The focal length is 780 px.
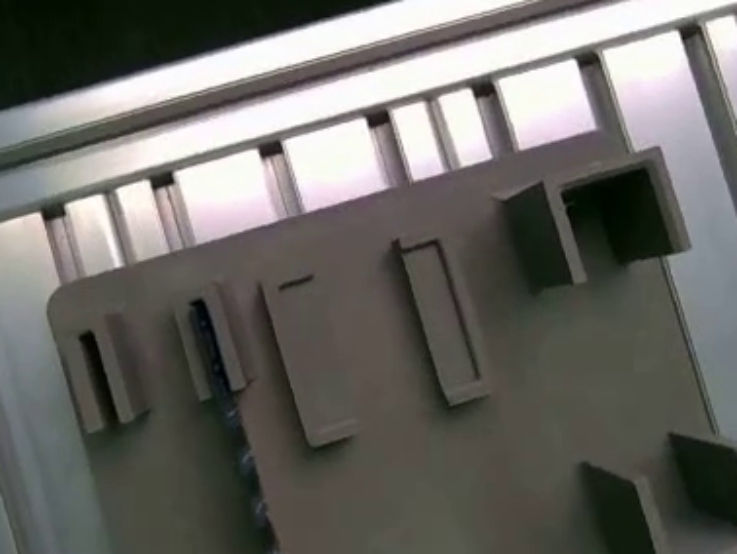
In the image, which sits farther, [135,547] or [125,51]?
[125,51]

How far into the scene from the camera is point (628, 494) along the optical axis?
0.794 feet

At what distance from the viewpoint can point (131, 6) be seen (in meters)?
1.05

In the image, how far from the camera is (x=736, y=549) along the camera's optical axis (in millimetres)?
239

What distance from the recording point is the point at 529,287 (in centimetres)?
27.3

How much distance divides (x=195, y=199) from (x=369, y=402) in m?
0.09

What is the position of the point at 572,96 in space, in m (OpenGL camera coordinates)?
(0.072, 0.064, -0.284)

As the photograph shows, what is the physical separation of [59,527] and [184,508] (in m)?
0.04

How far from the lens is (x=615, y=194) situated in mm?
264

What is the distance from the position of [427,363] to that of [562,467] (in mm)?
58

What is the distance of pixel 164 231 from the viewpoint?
0.26 metres

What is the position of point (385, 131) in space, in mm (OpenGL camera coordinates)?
(5, 52, -279)

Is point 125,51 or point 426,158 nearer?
point 426,158

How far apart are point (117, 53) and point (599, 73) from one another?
0.90 meters

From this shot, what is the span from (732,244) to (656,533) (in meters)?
0.11

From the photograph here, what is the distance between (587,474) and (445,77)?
14.6 centimetres

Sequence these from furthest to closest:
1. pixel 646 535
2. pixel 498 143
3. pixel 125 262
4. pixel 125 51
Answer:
1. pixel 125 51
2. pixel 498 143
3. pixel 125 262
4. pixel 646 535

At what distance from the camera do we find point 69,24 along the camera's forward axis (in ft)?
3.39

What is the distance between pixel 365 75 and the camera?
27.6 centimetres

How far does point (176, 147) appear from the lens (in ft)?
0.87

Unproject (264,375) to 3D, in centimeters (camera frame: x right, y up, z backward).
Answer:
(-3.5, -3.3, -25.9)

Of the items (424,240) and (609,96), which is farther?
(609,96)

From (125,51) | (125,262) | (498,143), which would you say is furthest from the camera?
(125,51)
